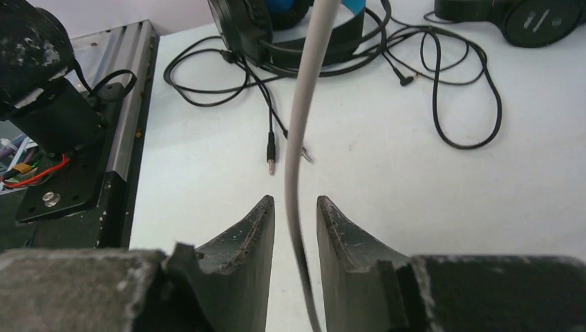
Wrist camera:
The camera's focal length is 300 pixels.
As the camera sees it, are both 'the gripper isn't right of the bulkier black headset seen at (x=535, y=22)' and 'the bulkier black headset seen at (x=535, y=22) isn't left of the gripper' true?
yes
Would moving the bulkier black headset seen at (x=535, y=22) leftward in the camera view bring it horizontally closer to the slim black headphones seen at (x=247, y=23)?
yes
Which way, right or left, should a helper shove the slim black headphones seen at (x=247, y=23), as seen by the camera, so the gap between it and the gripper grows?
left
